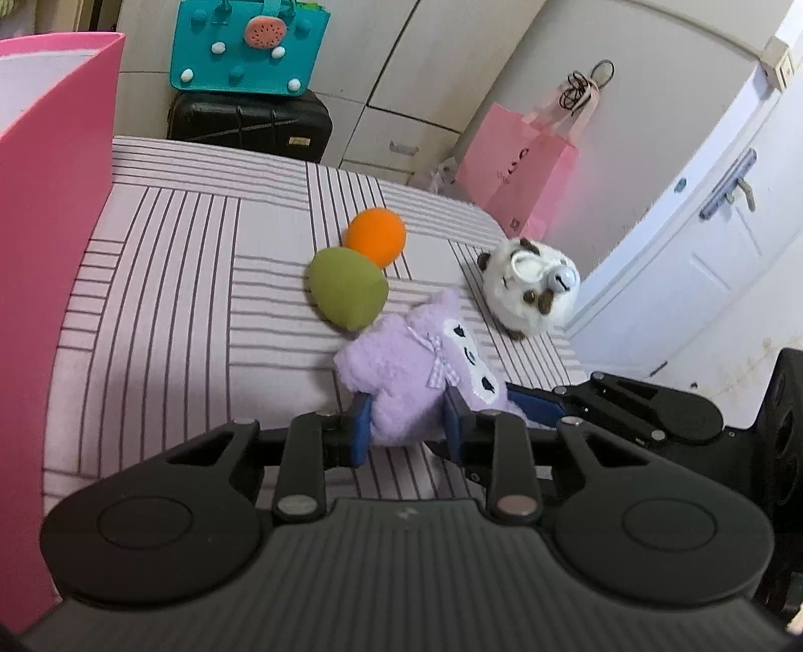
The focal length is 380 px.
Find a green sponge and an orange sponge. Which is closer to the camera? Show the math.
Green sponge: pixel (350, 288), depth ≈ 19.6 cm
Orange sponge: pixel (377, 234), depth ≈ 23.5 cm
Compare the depths: 19.6 < 23.5
Answer: green sponge
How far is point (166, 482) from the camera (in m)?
0.057
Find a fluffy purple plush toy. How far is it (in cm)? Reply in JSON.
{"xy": [402, 360], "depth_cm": 15.2}
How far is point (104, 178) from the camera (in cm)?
16.8
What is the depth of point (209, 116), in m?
0.577
